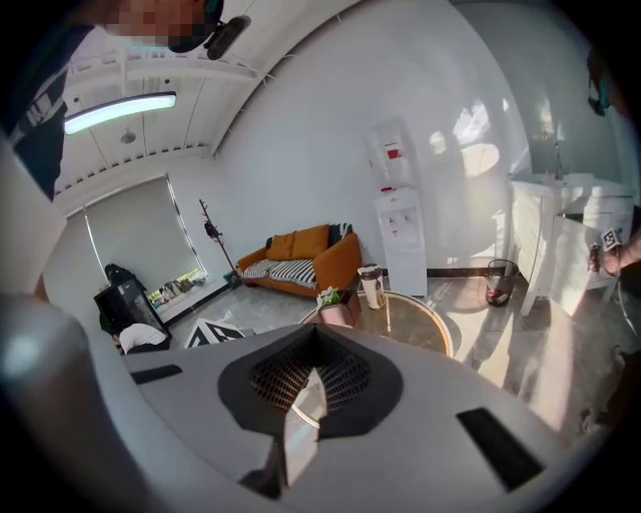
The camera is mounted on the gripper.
checking depth order, point 414,230 or point 205,258 nearer the camera? Reply in plain English.
Answer: Point 414,230 sits closer.
If I'm looking through this camera, how far away is point 271,140? Round it. Reply in plain English.
Answer: I'd estimate 164 cm.
At which pixel can you see the plant, and how far away, in centimeters?
Answer: 339,307, 54 cm
